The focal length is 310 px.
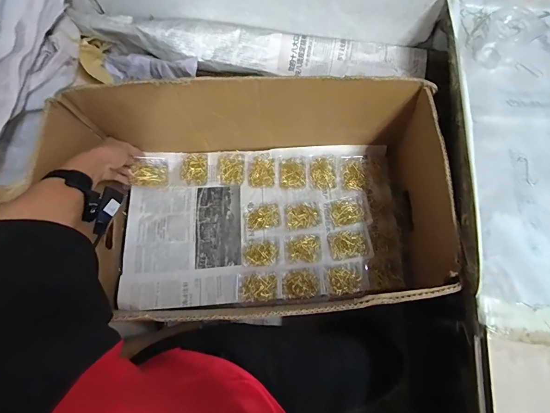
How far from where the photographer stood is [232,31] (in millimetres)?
553

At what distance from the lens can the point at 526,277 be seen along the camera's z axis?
35.9 centimetres

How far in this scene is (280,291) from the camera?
61.5cm

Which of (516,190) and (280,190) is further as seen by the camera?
(280,190)

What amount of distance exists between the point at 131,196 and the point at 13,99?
0.261 metres

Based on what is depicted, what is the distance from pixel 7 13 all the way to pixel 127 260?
0.414 m

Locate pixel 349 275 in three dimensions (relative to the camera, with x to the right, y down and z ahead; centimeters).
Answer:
(15.0, 13.8, 61.1)

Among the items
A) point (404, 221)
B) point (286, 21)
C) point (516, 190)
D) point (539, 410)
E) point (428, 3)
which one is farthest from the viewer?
point (404, 221)

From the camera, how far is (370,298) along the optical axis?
0.390 m

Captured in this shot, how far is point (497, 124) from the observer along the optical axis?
1.382ft

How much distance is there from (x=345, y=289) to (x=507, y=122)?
1.266 ft

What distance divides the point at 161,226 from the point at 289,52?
0.420 m

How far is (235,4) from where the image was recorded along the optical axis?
0.552 meters

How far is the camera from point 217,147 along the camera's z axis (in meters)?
0.689

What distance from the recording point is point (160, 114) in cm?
57.0

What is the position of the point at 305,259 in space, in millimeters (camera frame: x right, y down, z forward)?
(62, 107, 629)

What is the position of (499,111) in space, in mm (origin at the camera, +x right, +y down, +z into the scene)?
(323, -136, 425)

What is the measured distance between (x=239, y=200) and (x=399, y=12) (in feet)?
1.488

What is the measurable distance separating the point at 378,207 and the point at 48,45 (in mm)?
620

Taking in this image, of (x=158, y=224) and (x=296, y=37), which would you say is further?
(x=158, y=224)

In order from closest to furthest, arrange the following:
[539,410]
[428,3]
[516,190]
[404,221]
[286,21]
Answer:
[539,410]
[516,190]
[428,3]
[286,21]
[404,221]

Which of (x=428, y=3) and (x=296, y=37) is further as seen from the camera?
(x=296, y=37)

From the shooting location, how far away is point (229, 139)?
668mm
